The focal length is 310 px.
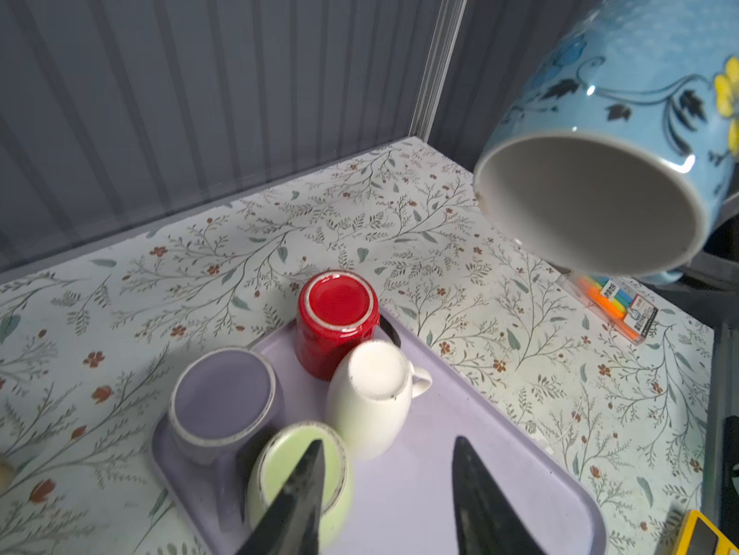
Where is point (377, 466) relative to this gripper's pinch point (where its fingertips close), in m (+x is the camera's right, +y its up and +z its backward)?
(0.003, -0.122, -0.211)

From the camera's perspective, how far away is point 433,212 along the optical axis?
1.930 ft

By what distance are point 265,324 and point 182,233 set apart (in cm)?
19.0

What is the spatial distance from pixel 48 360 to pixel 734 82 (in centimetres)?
50.6

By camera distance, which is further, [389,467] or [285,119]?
[285,119]

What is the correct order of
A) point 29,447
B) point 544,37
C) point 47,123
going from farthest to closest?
point 544,37 → point 47,123 → point 29,447

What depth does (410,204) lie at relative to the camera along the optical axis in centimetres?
59.3

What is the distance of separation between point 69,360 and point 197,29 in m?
0.371

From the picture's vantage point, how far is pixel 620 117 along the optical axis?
0.086 meters

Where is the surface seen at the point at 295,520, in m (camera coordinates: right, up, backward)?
(-0.015, -0.048, -0.066)

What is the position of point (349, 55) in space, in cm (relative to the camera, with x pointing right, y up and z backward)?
(-3.3, 36.3, -54.9)

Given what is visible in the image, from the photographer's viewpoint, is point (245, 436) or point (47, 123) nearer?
point (245, 436)

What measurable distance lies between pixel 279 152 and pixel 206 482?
478 mm

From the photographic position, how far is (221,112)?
1.519ft

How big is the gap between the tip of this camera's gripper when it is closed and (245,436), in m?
0.174

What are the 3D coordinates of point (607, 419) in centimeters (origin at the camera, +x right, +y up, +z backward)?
(30.2, -16.8, -37.5)

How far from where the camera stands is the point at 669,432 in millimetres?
376

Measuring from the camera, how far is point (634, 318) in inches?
18.56

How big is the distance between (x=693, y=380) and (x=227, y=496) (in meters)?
0.621

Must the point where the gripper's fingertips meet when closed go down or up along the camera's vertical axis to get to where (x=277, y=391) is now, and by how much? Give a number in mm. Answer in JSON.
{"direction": "down", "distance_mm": 35}

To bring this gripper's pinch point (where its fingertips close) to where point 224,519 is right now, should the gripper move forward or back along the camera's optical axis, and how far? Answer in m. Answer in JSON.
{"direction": "forward", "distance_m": 0.133}

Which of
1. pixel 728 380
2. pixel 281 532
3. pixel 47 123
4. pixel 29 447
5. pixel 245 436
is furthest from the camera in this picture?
pixel 728 380

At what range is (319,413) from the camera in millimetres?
329

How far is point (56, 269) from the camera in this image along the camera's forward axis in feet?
1.279

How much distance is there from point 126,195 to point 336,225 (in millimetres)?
288

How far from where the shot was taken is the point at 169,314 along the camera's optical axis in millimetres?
376

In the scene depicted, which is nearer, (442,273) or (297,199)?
(442,273)
